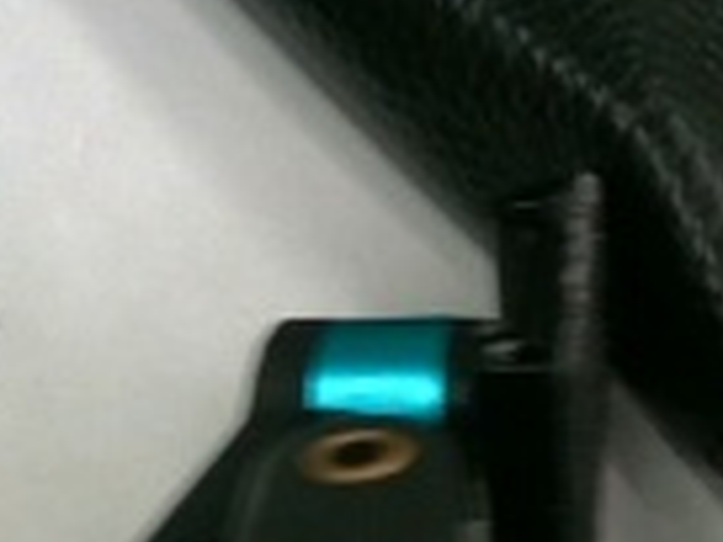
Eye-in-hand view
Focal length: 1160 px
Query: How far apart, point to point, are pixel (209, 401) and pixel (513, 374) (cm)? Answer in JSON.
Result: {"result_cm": 4.6}
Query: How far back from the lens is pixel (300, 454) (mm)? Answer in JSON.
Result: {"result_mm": 71}
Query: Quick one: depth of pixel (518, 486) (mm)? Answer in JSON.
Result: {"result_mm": 74}
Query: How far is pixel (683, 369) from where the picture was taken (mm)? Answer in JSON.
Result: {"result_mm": 93}
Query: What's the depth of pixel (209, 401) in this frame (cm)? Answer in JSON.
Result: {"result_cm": 11.2}
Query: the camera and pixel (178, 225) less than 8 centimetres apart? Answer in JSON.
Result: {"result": false}
